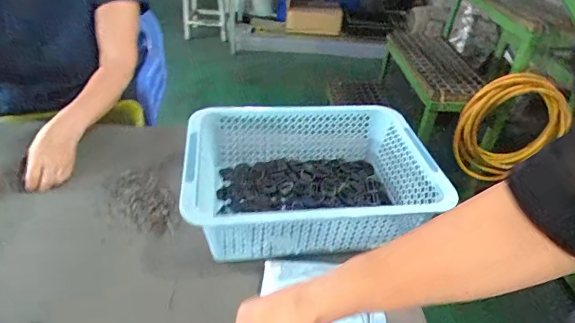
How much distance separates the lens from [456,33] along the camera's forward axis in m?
2.28

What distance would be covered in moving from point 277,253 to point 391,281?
0.934 ft

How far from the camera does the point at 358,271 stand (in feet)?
1.09

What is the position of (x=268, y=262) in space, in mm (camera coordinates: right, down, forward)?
(-28, 148, 575)

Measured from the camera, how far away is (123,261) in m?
0.59

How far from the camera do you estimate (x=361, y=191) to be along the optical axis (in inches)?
28.89

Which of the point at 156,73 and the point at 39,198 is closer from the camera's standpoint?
the point at 39,198

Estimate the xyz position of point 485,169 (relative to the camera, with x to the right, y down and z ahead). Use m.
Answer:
(0.765, 0.031, 1.520)

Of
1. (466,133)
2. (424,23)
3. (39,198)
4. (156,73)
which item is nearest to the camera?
(39,198)

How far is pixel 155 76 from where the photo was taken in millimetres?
1195

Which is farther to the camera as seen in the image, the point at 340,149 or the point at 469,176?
the point at 469,176

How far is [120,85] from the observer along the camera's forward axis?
0.99 meters

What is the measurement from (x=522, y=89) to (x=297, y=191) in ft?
3.28

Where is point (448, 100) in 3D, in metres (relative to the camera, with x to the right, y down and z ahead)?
(0.580, -0.222, 1.418)

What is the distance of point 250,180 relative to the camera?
2.402 feet

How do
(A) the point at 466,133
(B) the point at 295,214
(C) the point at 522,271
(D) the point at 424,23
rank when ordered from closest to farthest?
(C) the point at 522,271 → (B) the point at 295,214 → (A) the point at 466,133 → (D) the point at 424,23

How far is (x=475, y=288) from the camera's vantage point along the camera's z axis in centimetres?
31.6

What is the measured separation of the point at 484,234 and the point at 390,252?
0.08m

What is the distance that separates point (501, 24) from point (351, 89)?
3.027 ft

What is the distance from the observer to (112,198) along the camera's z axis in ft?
2.25

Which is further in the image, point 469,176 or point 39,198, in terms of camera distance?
point 469,176

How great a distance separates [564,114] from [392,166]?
92.7 cm

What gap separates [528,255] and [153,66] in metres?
1.11
